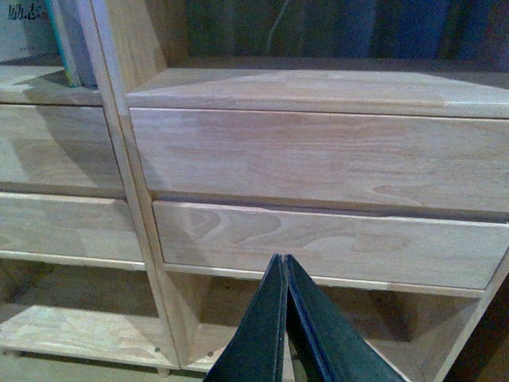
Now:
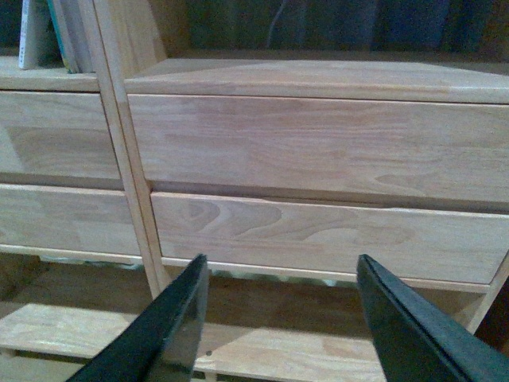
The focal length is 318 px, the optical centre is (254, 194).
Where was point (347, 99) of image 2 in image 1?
[345, 114]
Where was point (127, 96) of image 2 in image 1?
[129, 110]
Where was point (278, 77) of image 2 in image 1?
[277, 91]
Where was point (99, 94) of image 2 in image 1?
[102, 107]
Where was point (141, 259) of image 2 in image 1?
[143, 265]
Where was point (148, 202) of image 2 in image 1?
[150, 211]
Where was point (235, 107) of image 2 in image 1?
[235, 120]
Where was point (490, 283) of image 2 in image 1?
[485, 289]
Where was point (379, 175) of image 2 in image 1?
[377, 186]
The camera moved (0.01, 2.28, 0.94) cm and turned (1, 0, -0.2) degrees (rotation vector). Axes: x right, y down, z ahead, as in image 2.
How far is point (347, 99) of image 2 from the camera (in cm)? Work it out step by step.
Same point in image 1: (345, 114)
Lens distortion: small
Without the rotation = (345, 114) rotated by (-1, 0, 0.2) degrees = (345, 120)
Parallax in y = 120 - 99 = 21 px
Pixels from centre = 120 - 194 = -74 px
Depth = (focal length * move down - pixels from centre * move ahead) / parallax = (318 * 2.28 - (-74) * 0.94) / 21 = (725.04 - (-69.56)) / 21 = 794.6 / 21 = 37.8 cm
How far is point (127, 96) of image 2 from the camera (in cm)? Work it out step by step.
Same point in image 1: (129, 110)
Lens distortion: small
Without the rotation = (129, 110) rotated by (-1, 0, 0.2) degrees = (130, 115)
Parallax in y = 115 - 96 = 19 px
Pixels from centre = 115 - 194 = -79 px
Depth = (focal length * move down - pixels from centre * move ahead) / parallax = (318 * 2.28 - (-79) * 0.94) / 19 = (725.04 - (-74.26)) / 19 = 799.3 / 19 = 42.1 cm
